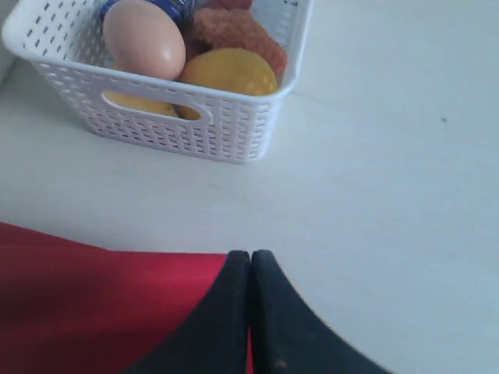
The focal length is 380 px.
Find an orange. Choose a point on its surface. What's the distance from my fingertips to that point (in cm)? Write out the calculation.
Where the fingertips would meet: at (253, 280), depth ≈ 12.0 cm
Orange: at (229, 72), depth ≈ 22.8 cm
Ahead = object depth - fingertip depth = 22.8 - 12.0 = 10.8 cm
Right of the fingertips ≈ -1.3 cm
Down from the fingertips ≈ -9.3 cm
Distance = √(ahead² + right² + down²) = √(10.8² + (-1.3)² + (-9.3)²) = 14.3 cm
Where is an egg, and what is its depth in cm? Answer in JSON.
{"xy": [143, 37], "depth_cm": 21.7}
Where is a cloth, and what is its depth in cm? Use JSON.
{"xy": [93, 304], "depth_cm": 21.2}
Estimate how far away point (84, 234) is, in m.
0.243
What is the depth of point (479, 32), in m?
0.319
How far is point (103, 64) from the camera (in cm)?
27.9
